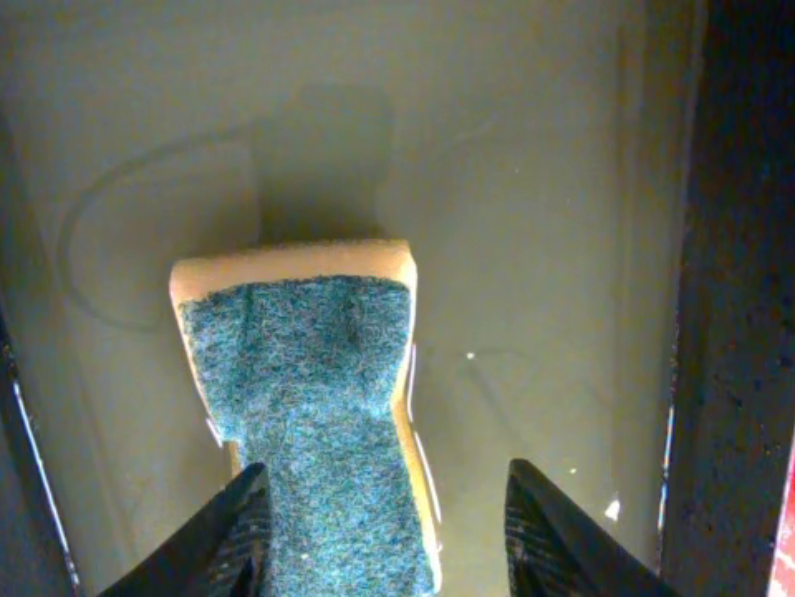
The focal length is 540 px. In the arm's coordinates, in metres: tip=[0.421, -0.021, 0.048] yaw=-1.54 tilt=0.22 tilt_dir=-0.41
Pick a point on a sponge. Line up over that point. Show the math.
Sponge: pixel (293, 314)
Where the gripper would land: (376, 418)
Error right in the picture ≈ -0.017 m
Error up in the picture ≈ 0.026 m
Picture right, in the arm's axes = (cos(yaw), sin(yaw)) = (cos(-1.54), sin(-1.54)) = (0.031, -1.000)
Picture up, in the arm's axes = (-sin(yaw), cos(yaw)) = (1.000, 0.031)
Move = error right × picture right + error up × picture up = -0.017 × (0.031, -1.000) + 0.026 × (1.000, 0.031) = (0.025, 0.018) m
New position = tip + move = (0.421, -0.021) + (0.025, 0.018) = (0.446, -0.003) m
Length of the move = √(0.025² + 0.018²) = 0.031 m
Lined up before the move (within 0.02 m)? 0.031 ≥ 0.02, so no
